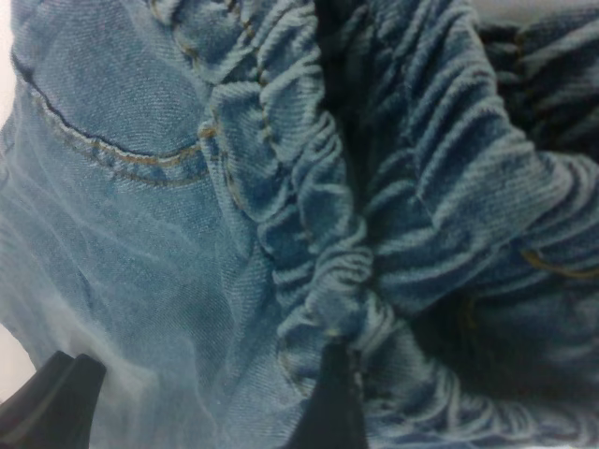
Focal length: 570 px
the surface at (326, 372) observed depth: 0.111 metres
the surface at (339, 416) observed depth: 0.094 metres
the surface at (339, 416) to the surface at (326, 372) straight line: 0.017 metres
